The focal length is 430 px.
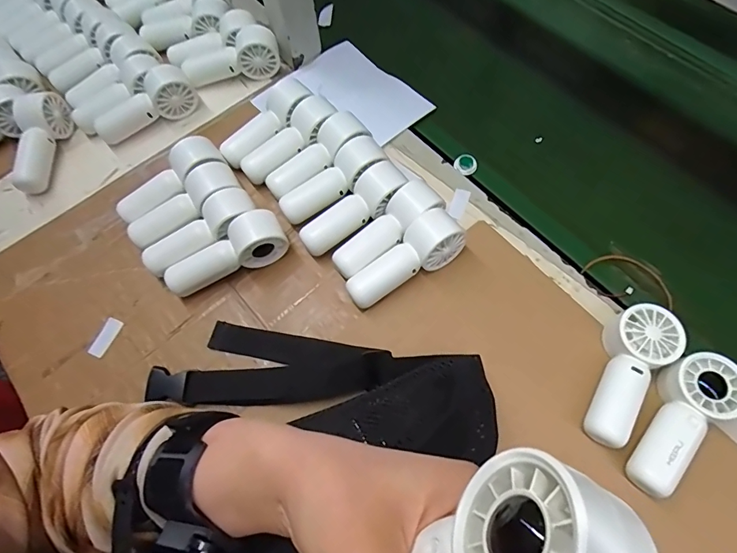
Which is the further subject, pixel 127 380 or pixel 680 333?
pixel 127 380

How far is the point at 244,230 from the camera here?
373 millimetres

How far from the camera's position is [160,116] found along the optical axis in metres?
0.476

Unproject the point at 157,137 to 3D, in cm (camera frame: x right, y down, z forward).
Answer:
(-23.4, -15.4, 47.1)

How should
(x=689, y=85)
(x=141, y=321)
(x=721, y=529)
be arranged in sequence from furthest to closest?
1. (x=689, y=85)
2. (x=141, y=321)
3. (x=721, y=529)

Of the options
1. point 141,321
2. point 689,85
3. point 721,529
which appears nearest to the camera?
point 721,529

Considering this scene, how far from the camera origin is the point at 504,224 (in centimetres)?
41.1

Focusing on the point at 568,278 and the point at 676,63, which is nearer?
the point at 568,278

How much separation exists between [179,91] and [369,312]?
31.8 centimetres

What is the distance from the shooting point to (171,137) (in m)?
0.477

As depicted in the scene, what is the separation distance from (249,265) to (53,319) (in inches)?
7.44

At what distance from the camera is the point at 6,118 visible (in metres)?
0.457

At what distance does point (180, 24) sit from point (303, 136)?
290mm

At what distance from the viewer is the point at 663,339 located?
0.321m

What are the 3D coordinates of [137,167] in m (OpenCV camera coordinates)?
(-0.244, -0.115, 0.449)

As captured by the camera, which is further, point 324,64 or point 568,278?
point 324,64

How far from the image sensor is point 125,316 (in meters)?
0.390

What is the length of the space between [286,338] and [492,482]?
255mm

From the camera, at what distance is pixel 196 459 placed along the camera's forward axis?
0.210 m

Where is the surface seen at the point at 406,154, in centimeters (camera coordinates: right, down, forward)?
(4.0, -12.9, 45.0)

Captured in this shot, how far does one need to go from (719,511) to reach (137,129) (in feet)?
2.070

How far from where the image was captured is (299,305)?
0.384 meters

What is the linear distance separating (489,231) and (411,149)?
4.98 inches
